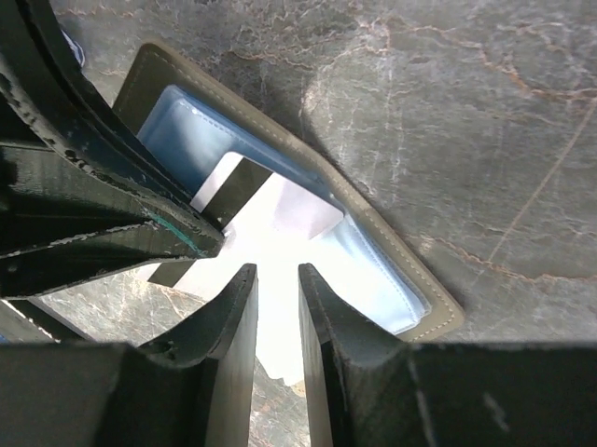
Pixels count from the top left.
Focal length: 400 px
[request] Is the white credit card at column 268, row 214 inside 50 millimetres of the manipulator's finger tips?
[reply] Yes.
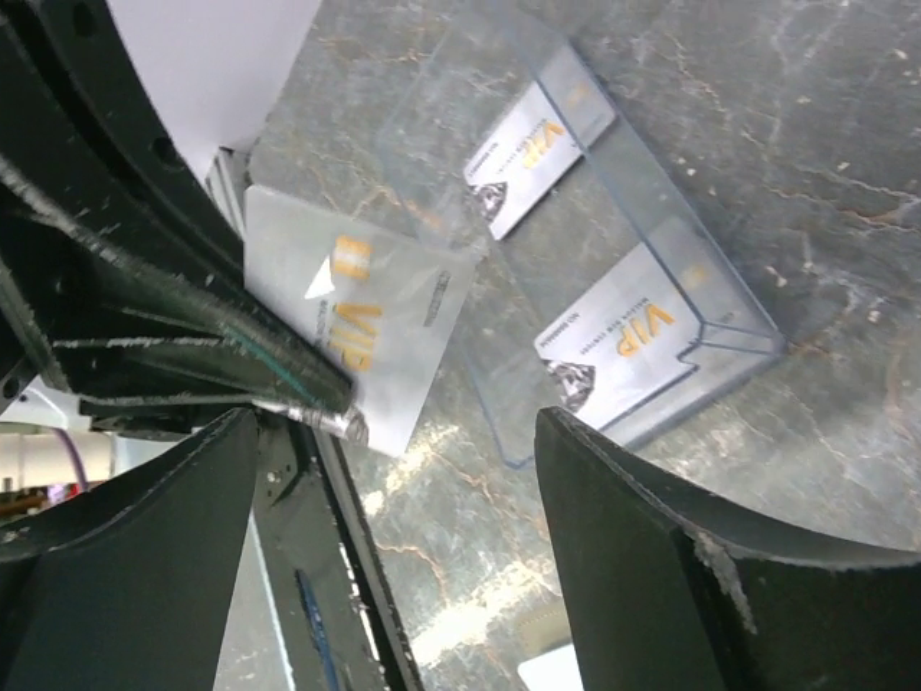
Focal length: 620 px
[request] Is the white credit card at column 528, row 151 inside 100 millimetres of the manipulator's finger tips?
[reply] No.
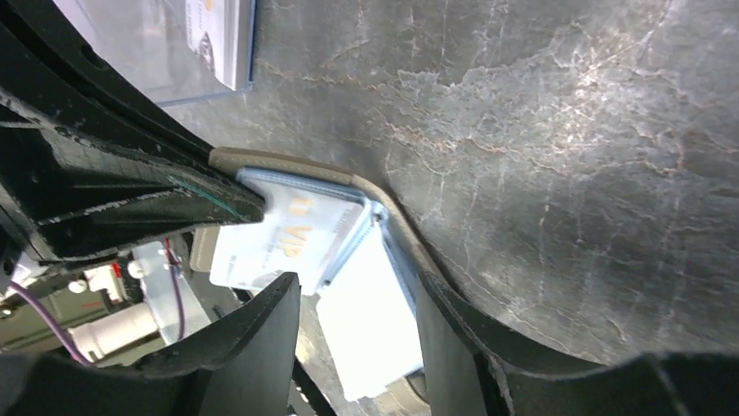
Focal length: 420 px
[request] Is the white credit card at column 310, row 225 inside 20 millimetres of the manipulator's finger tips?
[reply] No.
